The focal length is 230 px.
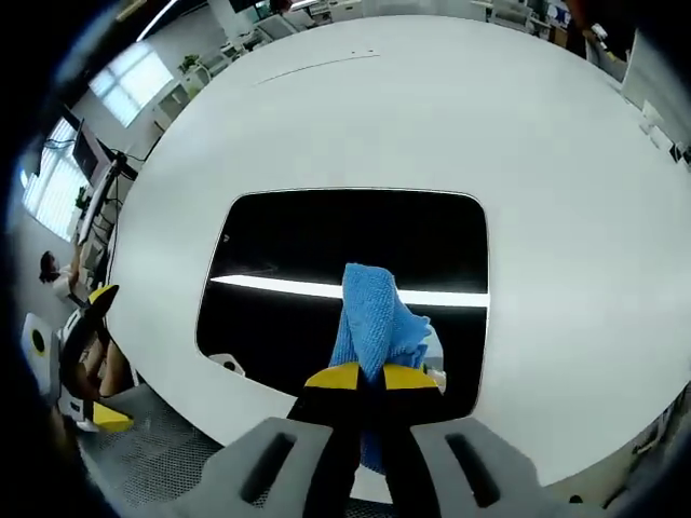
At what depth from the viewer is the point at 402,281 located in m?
0.141

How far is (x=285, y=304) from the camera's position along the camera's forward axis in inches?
6.01

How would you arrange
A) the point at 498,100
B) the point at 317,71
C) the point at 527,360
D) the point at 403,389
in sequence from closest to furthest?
the point at 403,389
the point at 527,360
the point at 498,100
the point at 317,71

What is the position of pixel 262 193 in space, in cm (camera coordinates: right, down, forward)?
(-8.9, -6.5, 19.5)

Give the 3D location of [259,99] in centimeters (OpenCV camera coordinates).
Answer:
(-17.2, -28.7, 29.9)

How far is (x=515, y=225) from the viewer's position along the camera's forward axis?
14.1cm

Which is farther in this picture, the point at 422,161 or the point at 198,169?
the point at 198,169

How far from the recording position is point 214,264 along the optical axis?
0.181 meters

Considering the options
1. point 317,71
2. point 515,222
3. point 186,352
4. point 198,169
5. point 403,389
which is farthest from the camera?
point 317,71

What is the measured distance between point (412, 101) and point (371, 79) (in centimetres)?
9.6

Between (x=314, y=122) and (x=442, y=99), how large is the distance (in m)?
0.156

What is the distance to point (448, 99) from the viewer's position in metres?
0.205

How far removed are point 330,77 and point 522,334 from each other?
1.345 ft

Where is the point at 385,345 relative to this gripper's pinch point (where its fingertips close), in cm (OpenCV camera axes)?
(0.2, -1.6, -2.7)

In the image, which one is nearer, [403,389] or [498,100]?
[403,389]

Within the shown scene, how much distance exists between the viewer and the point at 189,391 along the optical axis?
0.149 metres

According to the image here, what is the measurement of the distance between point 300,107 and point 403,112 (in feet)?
0.469

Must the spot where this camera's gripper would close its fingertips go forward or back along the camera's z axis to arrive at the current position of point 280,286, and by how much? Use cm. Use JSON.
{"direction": "forward", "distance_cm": 3.0}

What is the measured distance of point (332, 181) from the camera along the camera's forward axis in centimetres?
18.7

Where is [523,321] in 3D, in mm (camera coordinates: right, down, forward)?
(112, 40, 119)

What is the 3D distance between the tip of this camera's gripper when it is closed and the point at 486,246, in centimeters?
10.1

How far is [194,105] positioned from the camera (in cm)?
44.0

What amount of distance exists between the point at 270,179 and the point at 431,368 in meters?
0.214

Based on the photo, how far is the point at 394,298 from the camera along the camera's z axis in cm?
11.5

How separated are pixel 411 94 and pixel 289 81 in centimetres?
24.1

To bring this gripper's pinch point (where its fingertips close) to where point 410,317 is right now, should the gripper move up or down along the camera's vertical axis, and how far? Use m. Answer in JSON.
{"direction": "up", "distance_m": 0.027}
